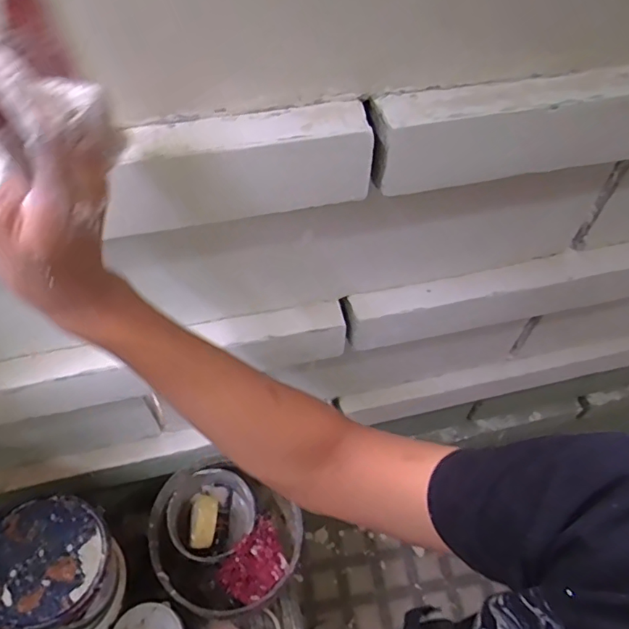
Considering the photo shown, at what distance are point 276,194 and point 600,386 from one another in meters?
1.02

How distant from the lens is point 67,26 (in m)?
0.37

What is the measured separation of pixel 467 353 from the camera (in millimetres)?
903

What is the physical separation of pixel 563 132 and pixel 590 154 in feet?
0.16

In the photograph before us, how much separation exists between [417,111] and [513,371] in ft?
2.08

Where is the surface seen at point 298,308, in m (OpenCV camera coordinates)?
(-0.020, -0.008, 0.670)

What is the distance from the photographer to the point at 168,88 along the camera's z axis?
1.350 ft

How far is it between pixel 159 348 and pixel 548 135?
1.261ft

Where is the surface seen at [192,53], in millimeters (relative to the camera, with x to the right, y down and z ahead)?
(-98, -208, 414)

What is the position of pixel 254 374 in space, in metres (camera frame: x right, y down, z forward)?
(-0.047, 0.047, 0.405)

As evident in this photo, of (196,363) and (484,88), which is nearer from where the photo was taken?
(196,363)

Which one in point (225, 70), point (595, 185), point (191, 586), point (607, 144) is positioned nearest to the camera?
point (225, 70)

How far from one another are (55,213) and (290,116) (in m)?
0.23

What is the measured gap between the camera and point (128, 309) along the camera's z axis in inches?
13.42

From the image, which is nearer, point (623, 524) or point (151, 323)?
point (623, 524)

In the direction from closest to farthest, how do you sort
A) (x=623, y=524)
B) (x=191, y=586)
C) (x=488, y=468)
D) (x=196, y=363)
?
(x=623, y=524) → (x=488, y=468) → (x=196, y=363) → (x=191, y=586)

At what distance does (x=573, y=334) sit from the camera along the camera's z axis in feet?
2.96

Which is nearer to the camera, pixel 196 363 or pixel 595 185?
pixel 196 363

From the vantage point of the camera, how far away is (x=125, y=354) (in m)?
0.35

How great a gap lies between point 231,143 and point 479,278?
406 millimetres

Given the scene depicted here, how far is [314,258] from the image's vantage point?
0.62 meters

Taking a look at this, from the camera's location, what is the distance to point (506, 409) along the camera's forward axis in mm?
1188

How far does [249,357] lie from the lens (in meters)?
0.66
